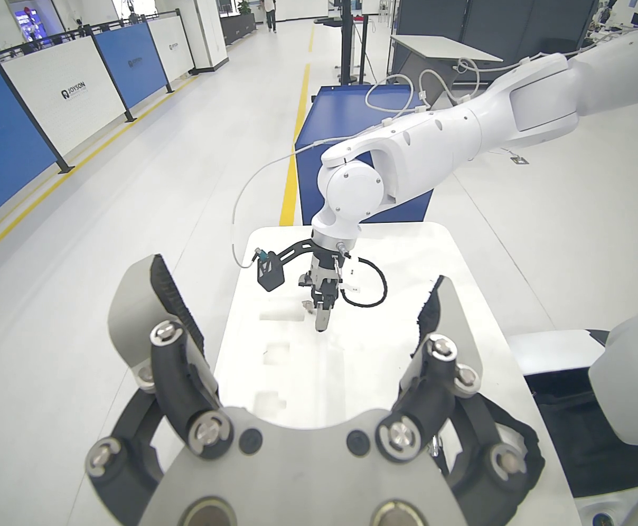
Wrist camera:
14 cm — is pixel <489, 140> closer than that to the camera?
no
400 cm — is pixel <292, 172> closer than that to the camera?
yes
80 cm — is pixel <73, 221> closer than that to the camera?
no
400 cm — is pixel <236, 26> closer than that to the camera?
no
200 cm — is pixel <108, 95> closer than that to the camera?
no
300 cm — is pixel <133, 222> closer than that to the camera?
yes
